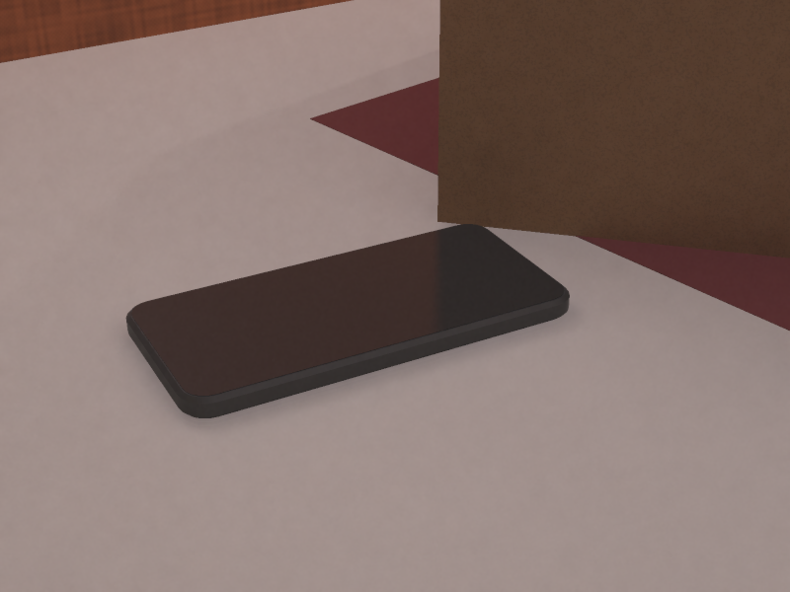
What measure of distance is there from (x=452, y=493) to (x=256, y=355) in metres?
0.088

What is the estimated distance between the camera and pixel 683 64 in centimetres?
46.4

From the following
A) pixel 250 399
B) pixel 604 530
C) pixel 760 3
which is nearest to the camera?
pixel 604 530

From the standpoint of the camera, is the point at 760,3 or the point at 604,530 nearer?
the point at 604,530

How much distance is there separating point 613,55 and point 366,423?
17.2cm

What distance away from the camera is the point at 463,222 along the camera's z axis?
51.8cm

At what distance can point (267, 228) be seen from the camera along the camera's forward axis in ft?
1.693

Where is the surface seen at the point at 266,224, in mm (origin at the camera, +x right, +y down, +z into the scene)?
(-52, -29, 519)

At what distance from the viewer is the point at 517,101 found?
0.487 metres

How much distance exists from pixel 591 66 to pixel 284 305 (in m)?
0.144

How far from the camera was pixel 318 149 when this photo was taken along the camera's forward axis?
1.925 feet

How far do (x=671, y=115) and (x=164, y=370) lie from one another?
209mm

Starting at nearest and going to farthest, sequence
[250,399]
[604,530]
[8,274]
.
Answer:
1. [604,530]
2. [250,399]
3. [8,274]

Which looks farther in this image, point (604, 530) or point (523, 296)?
point (523, 296)

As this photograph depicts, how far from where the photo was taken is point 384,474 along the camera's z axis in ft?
1.229

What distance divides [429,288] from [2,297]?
15.6 cm

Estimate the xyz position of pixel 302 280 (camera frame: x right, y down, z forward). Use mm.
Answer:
(-33, -5, 460)

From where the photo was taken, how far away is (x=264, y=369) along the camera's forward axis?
0.409 meters

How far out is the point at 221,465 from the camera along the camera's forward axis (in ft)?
1.242

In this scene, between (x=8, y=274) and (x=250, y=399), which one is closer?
(x=250, y=399)

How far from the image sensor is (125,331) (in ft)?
1.465

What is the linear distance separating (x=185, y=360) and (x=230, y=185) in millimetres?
155

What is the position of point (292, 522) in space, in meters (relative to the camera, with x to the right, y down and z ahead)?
(-0.028, 0.063, 0.356)
